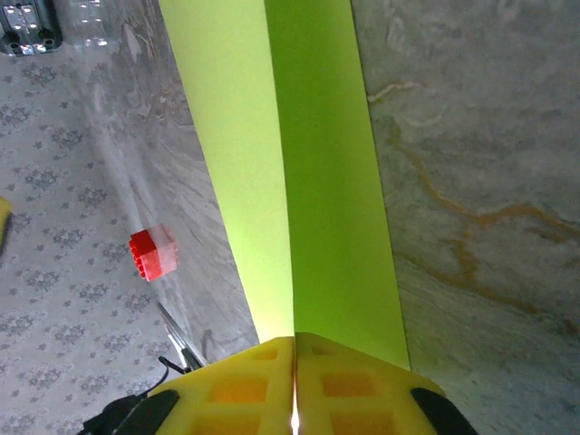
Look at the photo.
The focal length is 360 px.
Operator: What distance is the sheet seen at 317,181 from the camera at?
Robot: Approximately 7.9 cm
Operator: What distance is the red block seen at 151,253 from the camera at?
Robot: Approximately 40.3 cm
Operator: What distance is the point at 207,55 from the camera at?
Robot: Approximately 11.3 cm
